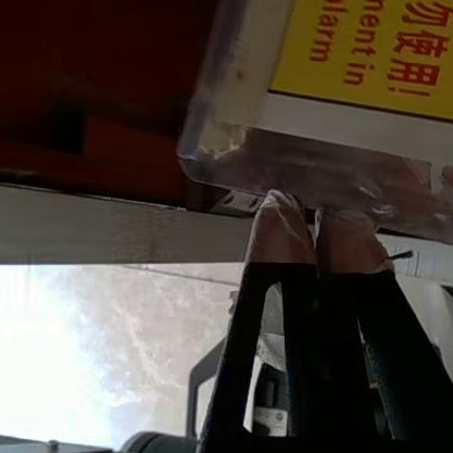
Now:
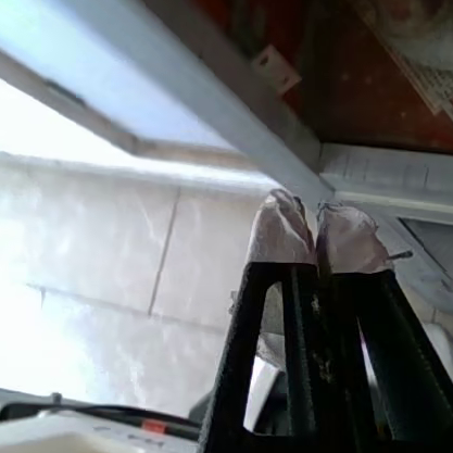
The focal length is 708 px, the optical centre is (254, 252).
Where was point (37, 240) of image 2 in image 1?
hidden
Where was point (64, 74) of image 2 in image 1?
hidden
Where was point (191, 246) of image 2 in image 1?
hidden
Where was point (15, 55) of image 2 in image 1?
out of view
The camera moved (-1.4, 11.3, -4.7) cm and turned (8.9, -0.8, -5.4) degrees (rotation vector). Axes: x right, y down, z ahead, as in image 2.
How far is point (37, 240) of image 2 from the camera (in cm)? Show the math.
Match in image 1: hidden, so can't triangulate
Depth ≈ 179.2 cm
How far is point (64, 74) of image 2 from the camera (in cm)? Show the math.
Match in image 1: hidden, so can't triangulate
Depth ≈ 108.5 cm
